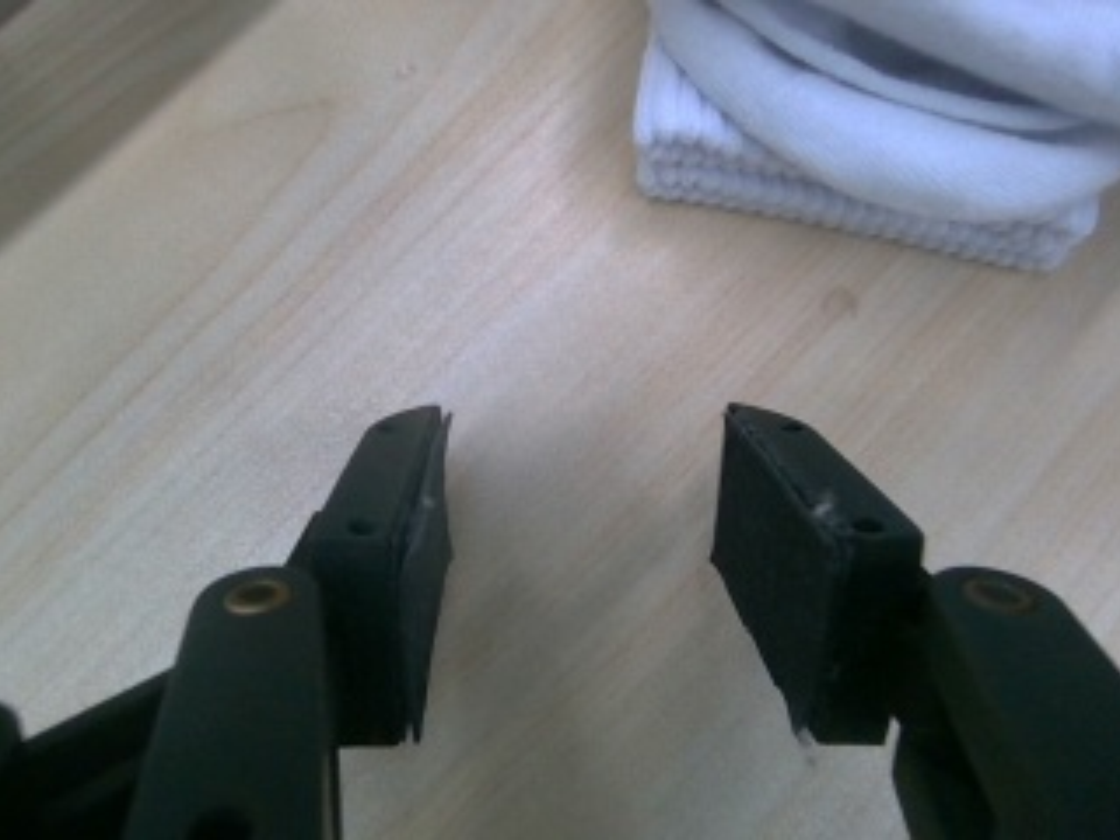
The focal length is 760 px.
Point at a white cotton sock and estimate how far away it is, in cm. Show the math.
Location: (925, 166)
Edges: (682, 70), (1093, 197)
Apparent size = √((1093 − 682)² + (197 − 70)²) = 430 px
Physical size ≈ 6.3 cm
Depth = focal length × physical size / apparent size = 760 × 6.3 / 430 = 11.1 cm
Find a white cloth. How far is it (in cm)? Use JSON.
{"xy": [705, 166], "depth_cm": 12.2}
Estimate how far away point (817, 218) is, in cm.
12.8
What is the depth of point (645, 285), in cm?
12.7
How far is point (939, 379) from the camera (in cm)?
12.7
